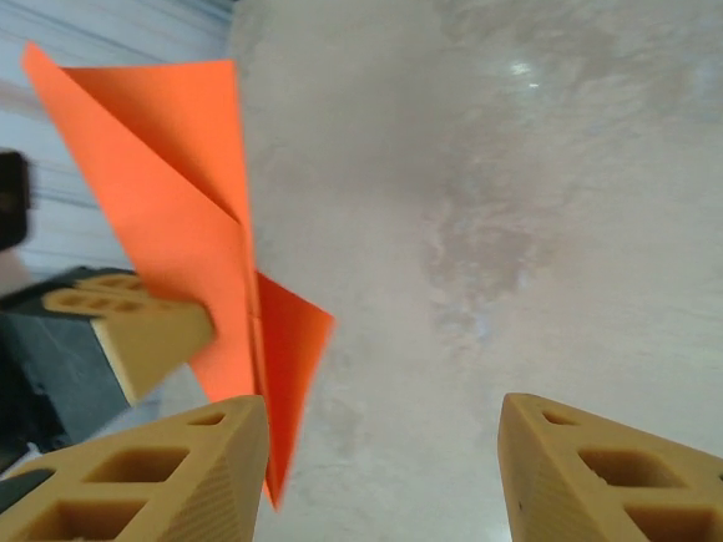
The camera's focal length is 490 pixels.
[INFO] the orange paper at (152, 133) side relative to gripper (left/right): left
[INFO] approach-axis distance from fingertips to the orange paper (inches): 4.4
[INFO] Hand cam up/down from the gripper's centerline for the orange paper: up
